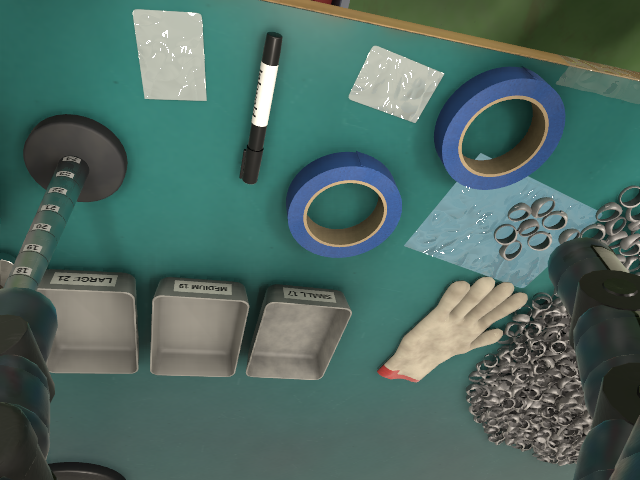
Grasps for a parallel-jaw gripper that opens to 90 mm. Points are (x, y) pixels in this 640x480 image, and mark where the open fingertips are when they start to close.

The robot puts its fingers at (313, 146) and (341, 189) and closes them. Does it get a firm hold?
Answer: Yes

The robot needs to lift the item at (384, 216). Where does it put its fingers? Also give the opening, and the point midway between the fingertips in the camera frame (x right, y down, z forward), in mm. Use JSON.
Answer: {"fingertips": [[277, 220], [318, 209]], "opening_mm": 43, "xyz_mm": [-22, -25, 502]}

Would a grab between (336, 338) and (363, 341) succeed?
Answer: No

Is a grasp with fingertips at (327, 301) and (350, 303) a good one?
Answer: No

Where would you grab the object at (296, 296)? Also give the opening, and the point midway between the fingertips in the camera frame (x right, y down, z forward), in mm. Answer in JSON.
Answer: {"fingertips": [[313, 331], [344, 337]], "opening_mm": 44, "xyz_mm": [12, 119, 630]}

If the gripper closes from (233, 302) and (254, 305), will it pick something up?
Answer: Yes

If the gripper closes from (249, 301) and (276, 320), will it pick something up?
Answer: No

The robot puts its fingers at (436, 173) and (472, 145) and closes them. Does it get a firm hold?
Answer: Yes

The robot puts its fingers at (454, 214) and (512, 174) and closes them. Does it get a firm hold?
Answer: No

